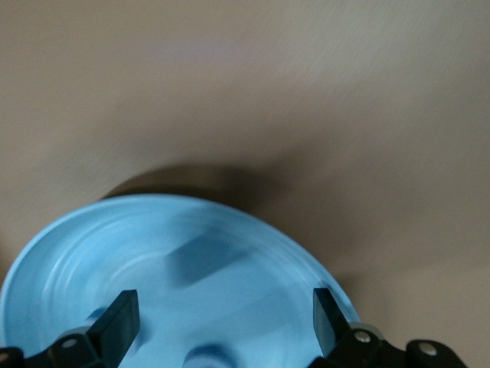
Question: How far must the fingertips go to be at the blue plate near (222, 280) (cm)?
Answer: approximately 0.9 centimeters

